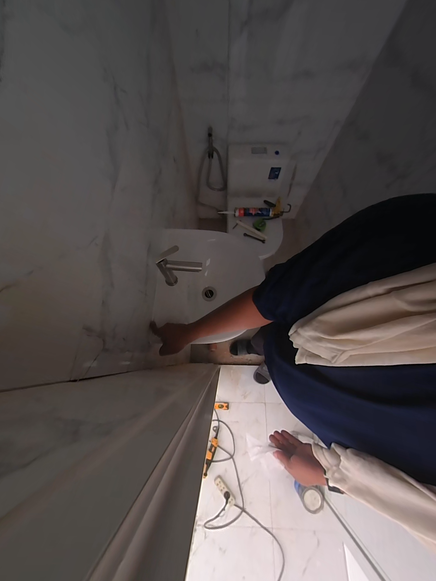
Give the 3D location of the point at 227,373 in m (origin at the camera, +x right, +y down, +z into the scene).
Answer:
(0.064, 0.579, 1.398)

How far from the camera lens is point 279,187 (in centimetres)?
149.9

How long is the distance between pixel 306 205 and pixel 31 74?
1737 millimetres

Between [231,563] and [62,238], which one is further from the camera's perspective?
[231,563]

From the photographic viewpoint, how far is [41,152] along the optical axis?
369 mm

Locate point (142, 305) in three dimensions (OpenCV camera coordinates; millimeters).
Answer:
(-224, 44, 591)

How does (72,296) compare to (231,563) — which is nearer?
(72,296)

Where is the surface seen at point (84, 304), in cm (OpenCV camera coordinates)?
(-21.3, 2.2, 31.9)

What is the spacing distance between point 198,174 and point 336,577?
2653mm

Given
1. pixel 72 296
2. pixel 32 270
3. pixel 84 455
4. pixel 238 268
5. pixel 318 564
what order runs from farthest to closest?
pixel 318 564, pixel 238 268, pixel 72 296, pixel 32 270, pixel 84 455

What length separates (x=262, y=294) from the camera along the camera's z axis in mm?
406

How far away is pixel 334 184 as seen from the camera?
1450 millimetres

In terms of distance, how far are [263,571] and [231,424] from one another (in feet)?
2.551

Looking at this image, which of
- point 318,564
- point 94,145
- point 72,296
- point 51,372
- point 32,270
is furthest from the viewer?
point 318,564

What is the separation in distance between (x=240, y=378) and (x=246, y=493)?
67.0cm

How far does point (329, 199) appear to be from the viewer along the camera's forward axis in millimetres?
1565

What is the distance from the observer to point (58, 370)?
10.70 inches

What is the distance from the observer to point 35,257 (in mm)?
234

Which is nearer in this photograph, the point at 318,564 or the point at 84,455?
the point at 84,455

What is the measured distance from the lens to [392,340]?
17.0 centimetres

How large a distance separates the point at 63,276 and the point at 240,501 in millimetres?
1672

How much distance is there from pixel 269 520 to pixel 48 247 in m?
1.814

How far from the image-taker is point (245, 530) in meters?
1.227
